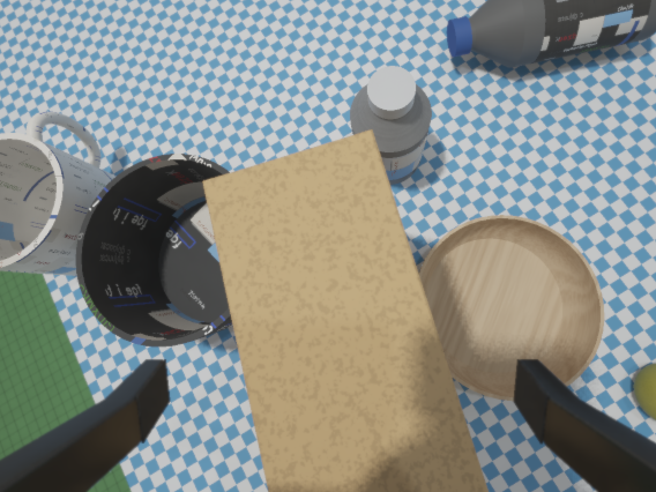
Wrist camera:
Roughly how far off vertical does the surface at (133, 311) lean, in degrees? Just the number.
4
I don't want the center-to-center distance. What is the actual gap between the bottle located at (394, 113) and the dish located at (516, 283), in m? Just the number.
0.060
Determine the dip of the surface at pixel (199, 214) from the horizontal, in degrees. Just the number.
0
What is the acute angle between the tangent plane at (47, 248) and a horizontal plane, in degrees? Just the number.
90
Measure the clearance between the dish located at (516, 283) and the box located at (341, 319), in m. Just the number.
0.005
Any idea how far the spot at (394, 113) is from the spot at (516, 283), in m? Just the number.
0.179
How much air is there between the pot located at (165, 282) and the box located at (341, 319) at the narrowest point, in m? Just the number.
0.010
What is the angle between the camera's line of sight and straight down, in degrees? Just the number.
10
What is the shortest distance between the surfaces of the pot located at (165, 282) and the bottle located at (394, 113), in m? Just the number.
0.085
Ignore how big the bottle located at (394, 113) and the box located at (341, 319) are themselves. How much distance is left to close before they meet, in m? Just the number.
0.036
